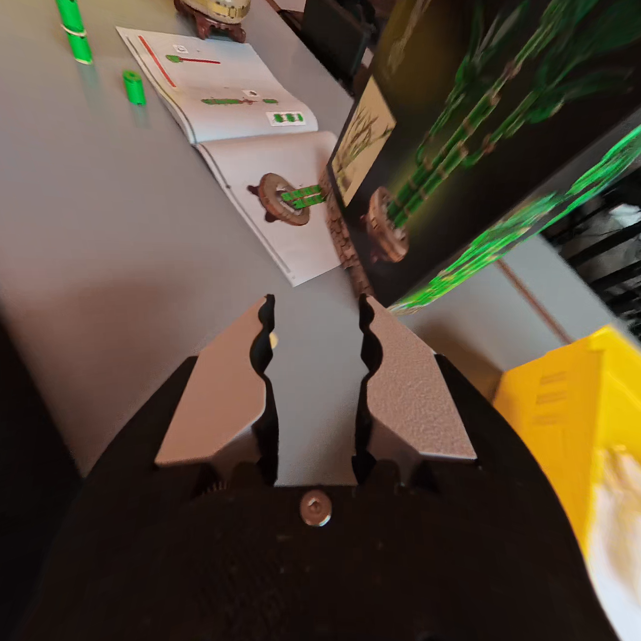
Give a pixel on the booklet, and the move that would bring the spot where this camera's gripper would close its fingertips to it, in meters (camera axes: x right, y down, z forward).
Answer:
(242,104), offset (-0.092, -0.247, 0.171)

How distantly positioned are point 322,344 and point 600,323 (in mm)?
497

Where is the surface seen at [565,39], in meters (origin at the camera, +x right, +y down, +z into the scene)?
(0.107, -0.123, 0.118)

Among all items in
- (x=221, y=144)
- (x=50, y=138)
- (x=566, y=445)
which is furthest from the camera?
(x=221, y=144)

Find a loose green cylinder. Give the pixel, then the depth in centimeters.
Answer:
(133,86), 26.8 centimeters

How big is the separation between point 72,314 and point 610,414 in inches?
18.78

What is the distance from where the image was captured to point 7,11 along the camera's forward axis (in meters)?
0.272

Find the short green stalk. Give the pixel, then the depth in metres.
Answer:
[74,31], 0.258 metres

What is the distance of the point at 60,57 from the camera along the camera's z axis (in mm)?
271

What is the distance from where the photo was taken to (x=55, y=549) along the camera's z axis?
0.049 m

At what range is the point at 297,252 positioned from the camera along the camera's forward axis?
0.278 metres

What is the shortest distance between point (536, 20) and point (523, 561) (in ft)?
0.685

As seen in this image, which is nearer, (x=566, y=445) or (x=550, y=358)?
(x=566, y=445)

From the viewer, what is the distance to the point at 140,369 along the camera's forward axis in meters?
0.187

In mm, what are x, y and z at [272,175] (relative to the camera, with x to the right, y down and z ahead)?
(-55, -166, 308)

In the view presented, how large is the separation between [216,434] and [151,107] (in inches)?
14.67

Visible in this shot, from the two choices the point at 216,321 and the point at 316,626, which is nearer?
the point at 316,626

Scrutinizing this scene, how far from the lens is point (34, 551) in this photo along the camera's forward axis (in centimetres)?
12.5

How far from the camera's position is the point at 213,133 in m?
0.295

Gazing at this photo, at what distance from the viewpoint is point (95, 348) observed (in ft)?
0.598
